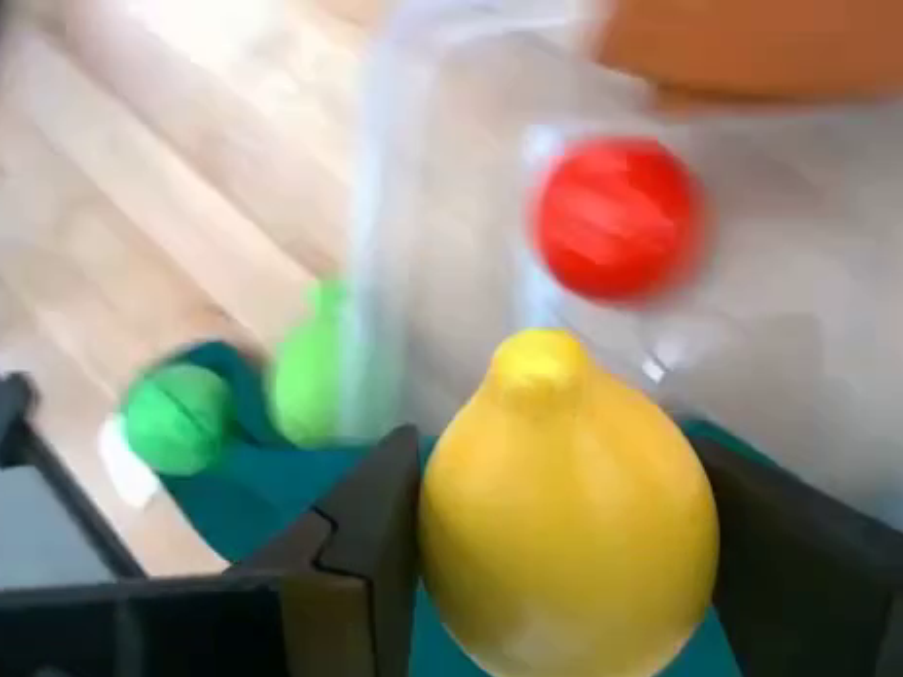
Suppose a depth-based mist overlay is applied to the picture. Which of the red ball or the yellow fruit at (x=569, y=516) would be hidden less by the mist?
The yellow fruit.

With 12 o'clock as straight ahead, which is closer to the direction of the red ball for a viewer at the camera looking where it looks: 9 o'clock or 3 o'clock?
3 o'clock.

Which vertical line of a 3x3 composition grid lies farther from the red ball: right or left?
Left.

